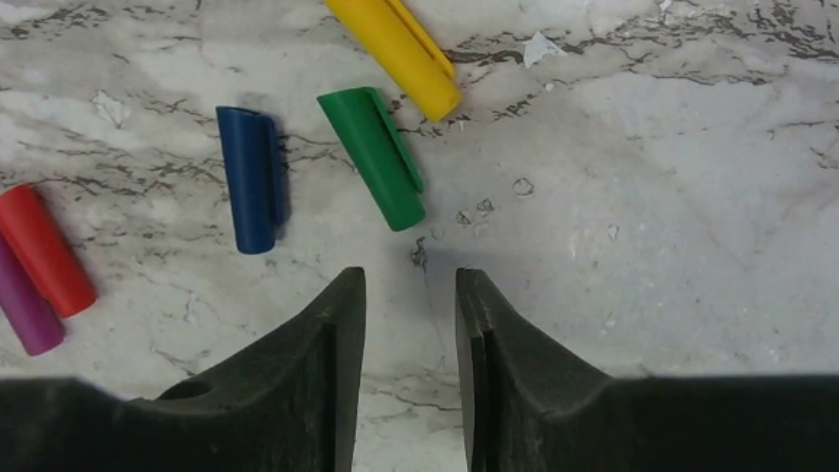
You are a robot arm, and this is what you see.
Q1. Which direction, left or right, would the green cap located at x=362, y=122 need to go to end up on the other side of the red cap located at x=31, y=230 as seen by the camera?
A: left B: right
A1. A

Q2. Which way, right or left, should the robot turn its wrist to bring the red cap located at x=31, y=230 to the middle of the picture?
A: left B: right
A2. A

Q3. Would moving the blue cap located at x=246, y=132 a bit to the right, as the camera sees it, bring it sideways closer to the purple cap located at x=33, y=320?
A: no B: yes
A3. A

Q4. Reading the picture as a north-up map, is the green cap located at x=362, y=122 further north than the red cap located at x=31, y=230?
A: yes B: no
A4. A

Q5. Would moving the gripper left in the camera's view bring it closer to the purple cap located at x=33, y=320?
A: yes B: no
A5. A

Q6. In a y-up frame laid over the photo, is the y component of the offset vector from the purple cap located at x=33, y=320 toward the green cap located at x=362, y=122 negative or positive?
A: positive B: negative
A6. A

